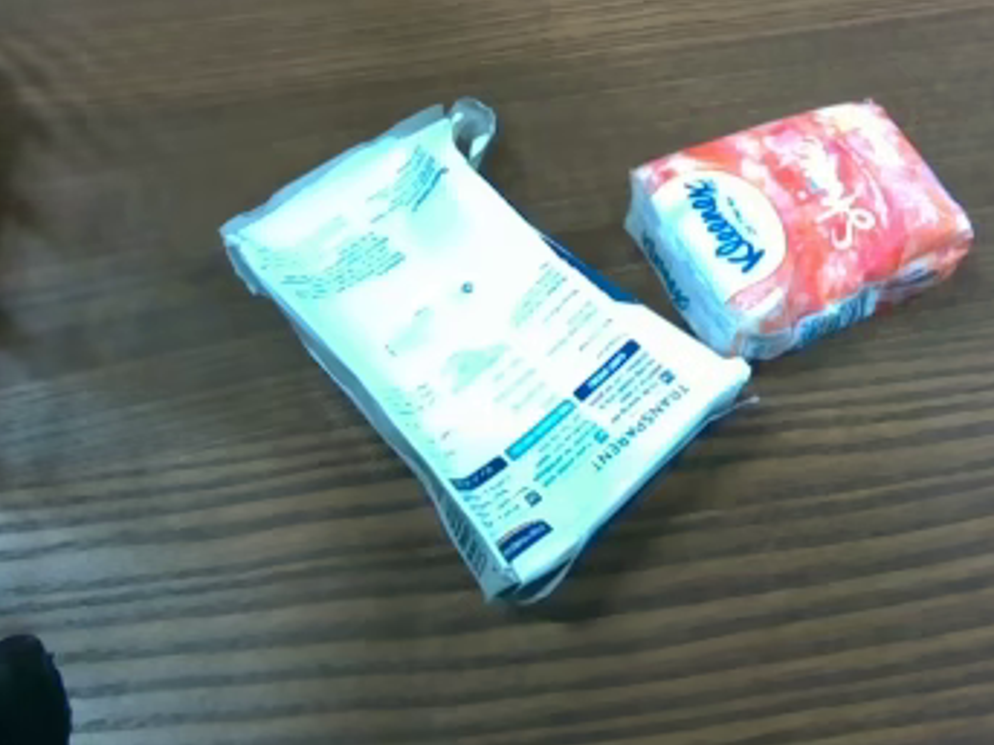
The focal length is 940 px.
What's the fingertip-to-target distance if the target is the white pouch at pixel (528, 384)?
12.1 cm.

